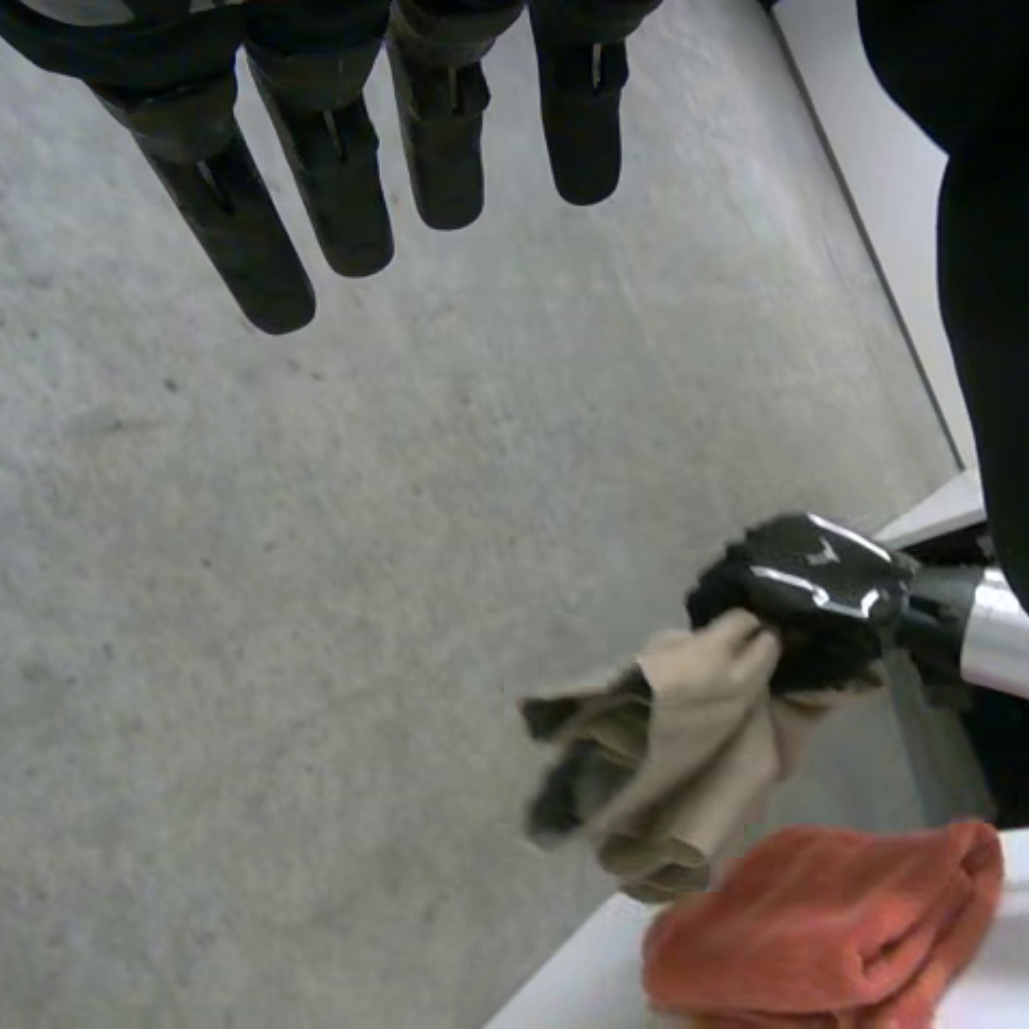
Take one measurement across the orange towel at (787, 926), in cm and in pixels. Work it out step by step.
True span ~ 23.0 cm
Endpoints: (652, 926), (987, 926)
Span in the image = 987 - 652 = 335 px
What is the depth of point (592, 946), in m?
0.77
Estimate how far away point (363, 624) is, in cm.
75.2
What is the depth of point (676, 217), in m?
1.56
